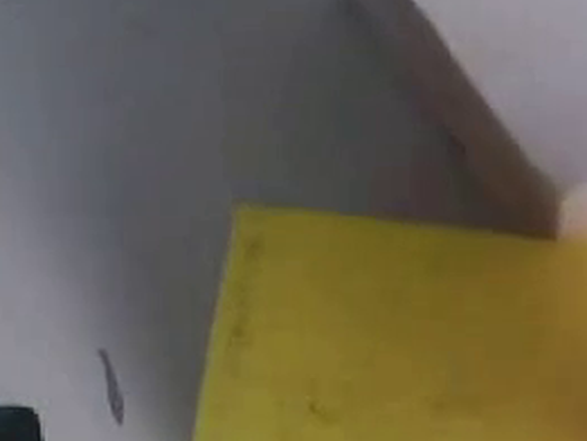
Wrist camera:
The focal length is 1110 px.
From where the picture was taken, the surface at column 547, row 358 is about 13 cm away.
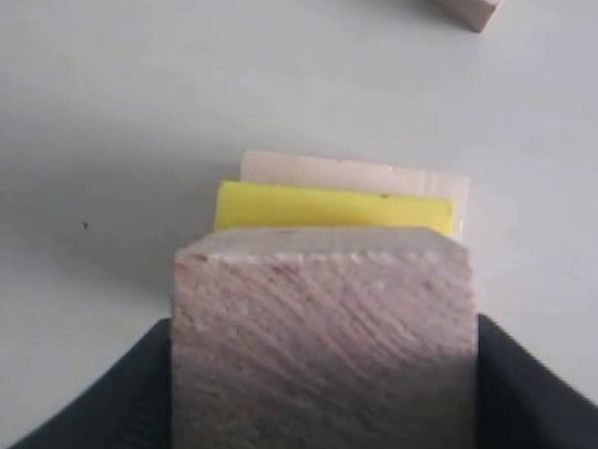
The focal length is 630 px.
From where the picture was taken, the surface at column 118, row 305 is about 31 cm away.
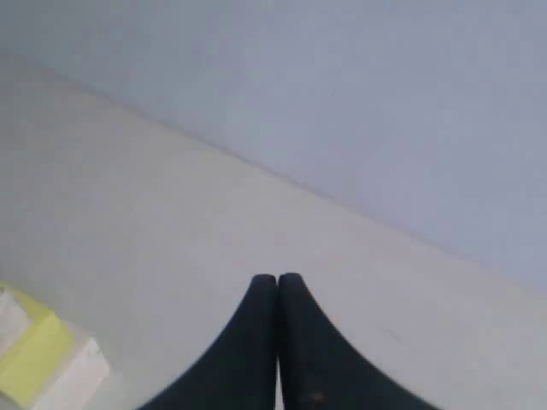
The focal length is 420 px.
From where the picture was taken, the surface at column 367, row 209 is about 60 cm away.
